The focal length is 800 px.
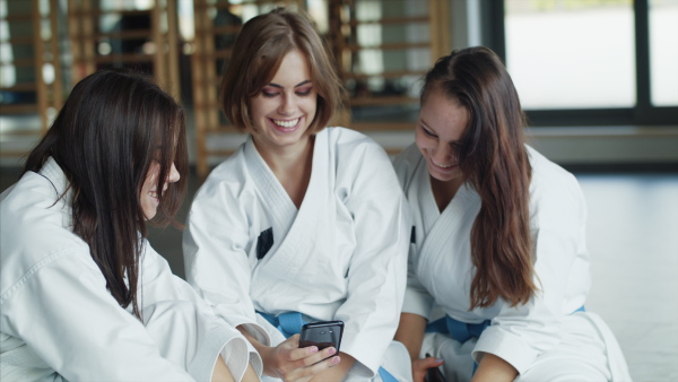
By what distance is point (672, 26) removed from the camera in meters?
6.09

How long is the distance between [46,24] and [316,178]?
7448mm

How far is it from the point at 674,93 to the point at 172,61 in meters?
3.98

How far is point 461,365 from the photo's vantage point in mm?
2178

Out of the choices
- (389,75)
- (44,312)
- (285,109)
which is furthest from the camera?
(389,75)

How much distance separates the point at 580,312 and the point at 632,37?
4.64m

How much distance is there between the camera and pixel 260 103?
2.08m

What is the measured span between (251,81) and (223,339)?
71 cm

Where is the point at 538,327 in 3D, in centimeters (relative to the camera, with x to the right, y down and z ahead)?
(48, 33, 194)

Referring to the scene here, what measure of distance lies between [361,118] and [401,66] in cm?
59

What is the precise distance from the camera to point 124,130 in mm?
1534

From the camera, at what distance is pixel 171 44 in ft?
21.6

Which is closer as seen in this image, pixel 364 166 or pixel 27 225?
pixel 27 225

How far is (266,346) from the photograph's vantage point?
6.34 feet

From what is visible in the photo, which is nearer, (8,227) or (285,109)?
(8,227)

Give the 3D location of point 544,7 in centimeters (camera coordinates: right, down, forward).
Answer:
(166, -148, 650)

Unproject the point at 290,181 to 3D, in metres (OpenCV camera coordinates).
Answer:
(-0.13, -0.03, 2.21)

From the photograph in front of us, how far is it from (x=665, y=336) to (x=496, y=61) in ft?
4.23

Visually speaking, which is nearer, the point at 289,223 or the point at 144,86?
the point at 144,86

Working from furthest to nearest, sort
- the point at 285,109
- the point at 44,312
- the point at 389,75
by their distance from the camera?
the point at 389,75 > the point at 285,109 > the point at 44,312

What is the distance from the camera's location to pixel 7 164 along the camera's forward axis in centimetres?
751

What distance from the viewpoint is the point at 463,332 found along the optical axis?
7.27ft

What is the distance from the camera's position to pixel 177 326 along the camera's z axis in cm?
167
